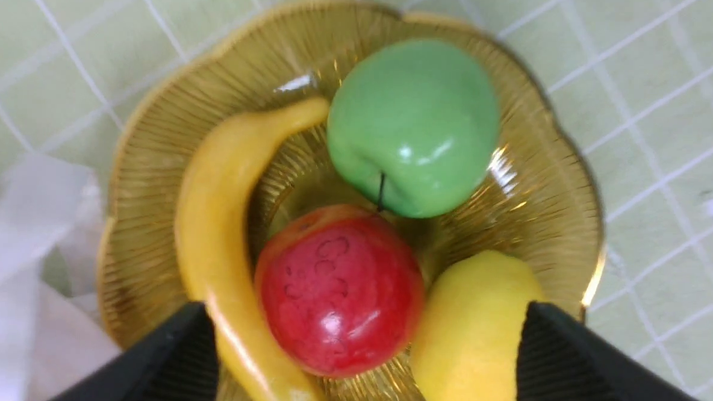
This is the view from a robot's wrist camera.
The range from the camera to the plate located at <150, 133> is 25.8 cm.
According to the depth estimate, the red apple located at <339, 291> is 21.9 cm from the camera.
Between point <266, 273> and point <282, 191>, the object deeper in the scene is point <282, 191>.
